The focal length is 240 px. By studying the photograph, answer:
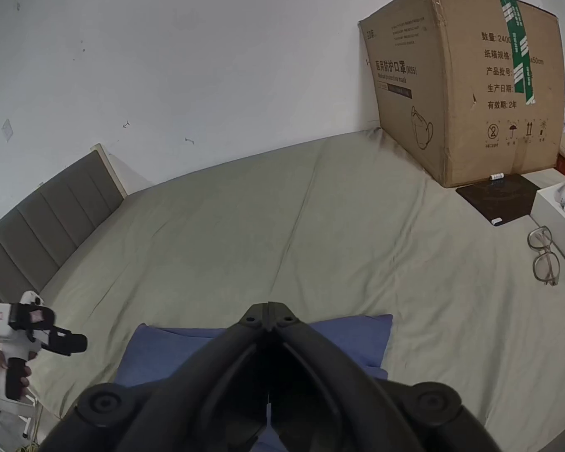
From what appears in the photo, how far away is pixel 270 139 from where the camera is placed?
3.547 ft

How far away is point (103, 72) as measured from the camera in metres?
0.833

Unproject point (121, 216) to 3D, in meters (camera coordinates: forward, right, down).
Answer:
(0.987, -0.795, -0.033)

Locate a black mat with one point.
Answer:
(497, 195)

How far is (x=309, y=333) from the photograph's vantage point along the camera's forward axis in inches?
3.30

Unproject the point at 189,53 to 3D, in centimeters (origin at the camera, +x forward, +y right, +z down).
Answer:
(82.7, -41.4, -78.7)

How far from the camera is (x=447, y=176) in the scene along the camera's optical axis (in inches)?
20.01

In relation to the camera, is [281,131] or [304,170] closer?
[304,170]

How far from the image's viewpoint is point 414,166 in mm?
639

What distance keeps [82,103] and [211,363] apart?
1.625 metres

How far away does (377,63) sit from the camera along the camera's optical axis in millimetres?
737

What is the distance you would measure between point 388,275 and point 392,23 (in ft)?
2.288

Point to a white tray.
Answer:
[559,230]

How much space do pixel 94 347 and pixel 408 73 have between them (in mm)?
1090

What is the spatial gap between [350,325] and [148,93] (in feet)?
4.182

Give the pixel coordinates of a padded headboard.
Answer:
(39, 230)

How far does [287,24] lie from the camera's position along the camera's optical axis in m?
0.754

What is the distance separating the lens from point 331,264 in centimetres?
44.2

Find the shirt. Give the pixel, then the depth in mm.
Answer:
(351, 338), 307 mm

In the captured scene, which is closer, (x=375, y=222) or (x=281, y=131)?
(x=375, y=222)

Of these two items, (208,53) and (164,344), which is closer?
(164,344)
